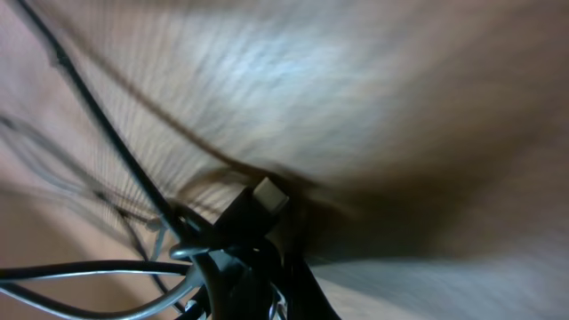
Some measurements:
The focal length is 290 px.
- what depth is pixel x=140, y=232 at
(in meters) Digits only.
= 0.165
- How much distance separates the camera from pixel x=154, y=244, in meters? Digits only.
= 0.167
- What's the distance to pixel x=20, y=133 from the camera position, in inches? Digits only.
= 6.7
